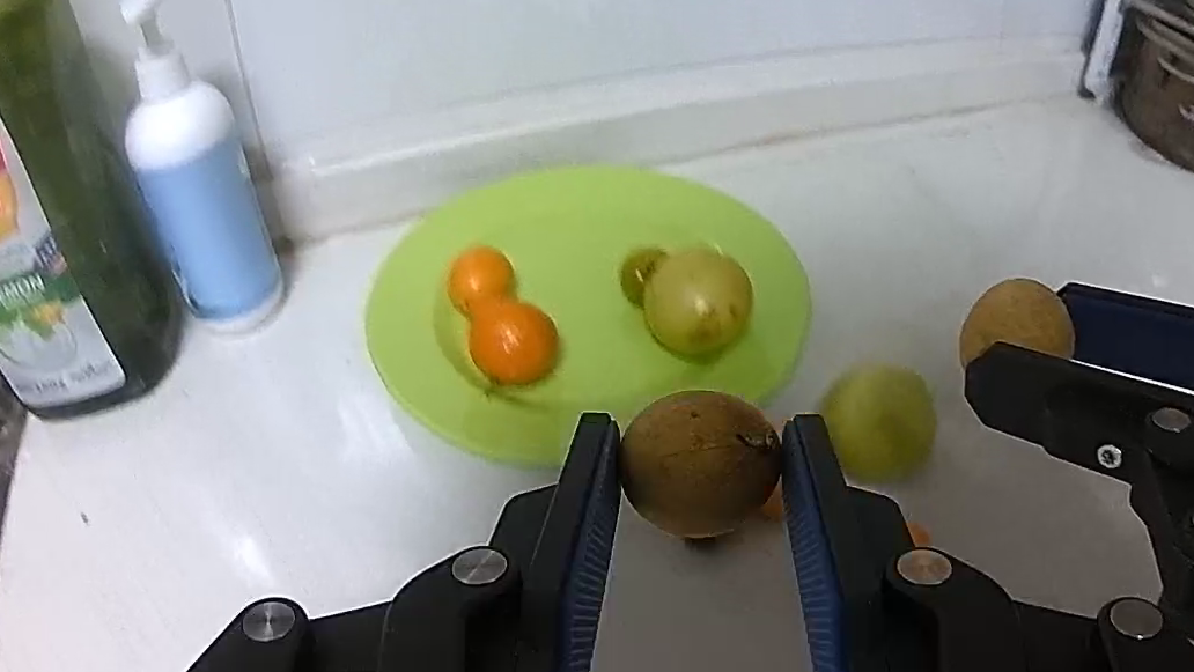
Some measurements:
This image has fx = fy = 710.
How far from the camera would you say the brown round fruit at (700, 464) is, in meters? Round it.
0.11 meters

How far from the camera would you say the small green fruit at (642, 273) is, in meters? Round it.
0.35 meters

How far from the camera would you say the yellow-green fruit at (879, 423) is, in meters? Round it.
0.27 meters

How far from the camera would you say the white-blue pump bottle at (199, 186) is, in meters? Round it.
0.27 meters

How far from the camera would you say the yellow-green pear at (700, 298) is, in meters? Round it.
0.31 meters

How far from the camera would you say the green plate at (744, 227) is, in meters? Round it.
0.40 meters

